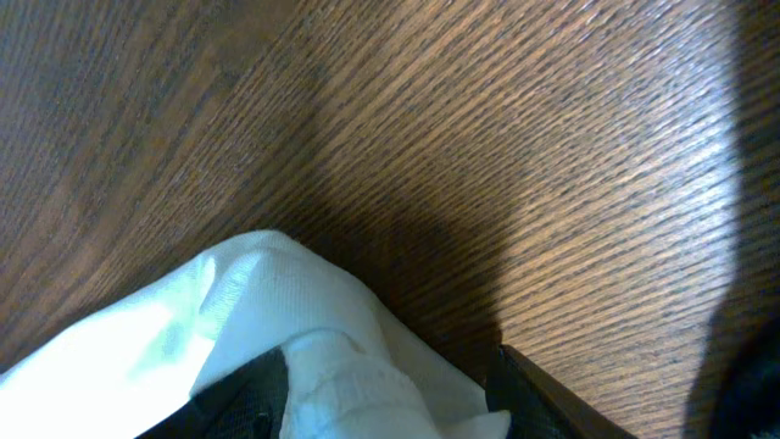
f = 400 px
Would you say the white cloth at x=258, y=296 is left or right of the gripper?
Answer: left
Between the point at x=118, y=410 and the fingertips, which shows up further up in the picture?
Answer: the fingertips
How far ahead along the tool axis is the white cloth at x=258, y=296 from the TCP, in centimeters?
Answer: around 1 cm
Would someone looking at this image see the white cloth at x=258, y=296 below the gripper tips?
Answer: no
